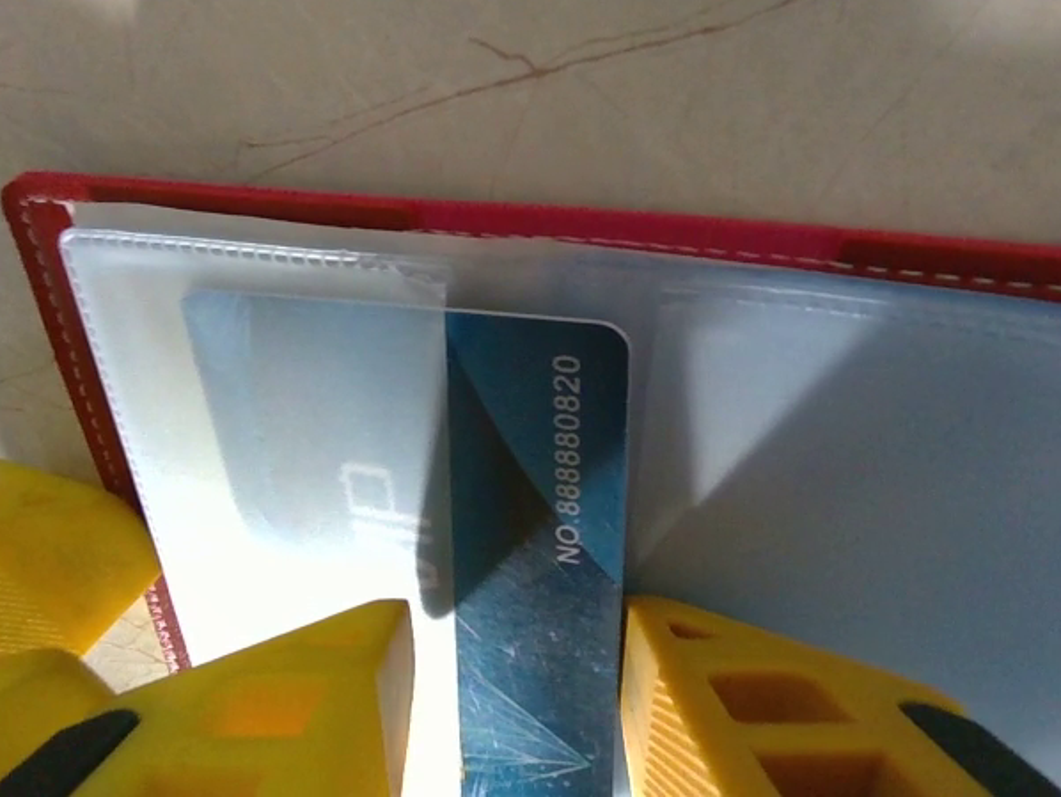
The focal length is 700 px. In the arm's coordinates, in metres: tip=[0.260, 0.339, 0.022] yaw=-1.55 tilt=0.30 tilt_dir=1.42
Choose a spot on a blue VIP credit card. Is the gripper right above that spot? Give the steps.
Blue VIP credit card: pixel (428, 451)
Spot straight below the gripper: (512, 636)
Error right in the picture ≈ -0.009 m
Error up in the picture ≈ 0.028 m
Picture right, in the arm's axes = (cos(yaw), sin(yaw)) = (cos(-1.55), sin(-1.55)) = (0.021, -1.000)
Picture up, in the arm's axes = (-sin(yaw), cos(yaw)) = (1.000, 0.021)
Move = error right × picture right + error up × picture up = -0.009 × (0.021, -1.000) + 0.028 × (1.000, 0.021) = (0.028, 0.010) m
Target = tip + move = (0.260, 0.339) + (0.028, 0.010) = (0.288, 0.349) m
Length of the move = √(0.028² + 0.010²) = 0.030 m
Lined up (within 0.02 m)? 0.030 ≥ 0.02, so no
